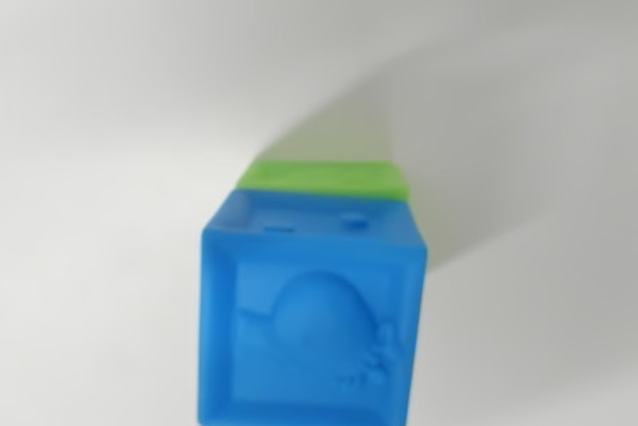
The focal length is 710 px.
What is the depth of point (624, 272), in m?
0.28
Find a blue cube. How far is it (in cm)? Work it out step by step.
Position in the image: (311, 301)
Opposite edges: (202, 306), (418, 321)
Size in the image = √((418 − 202)² + (321 − 306)²) = 217 px
Actual size ≈ 5.3 cm
Distance from the camera = focal length × actual size / size in the image = 710 × 5.3 / 217 = 17.3 cm
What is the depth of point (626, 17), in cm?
24.9
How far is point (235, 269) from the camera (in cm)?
17.0
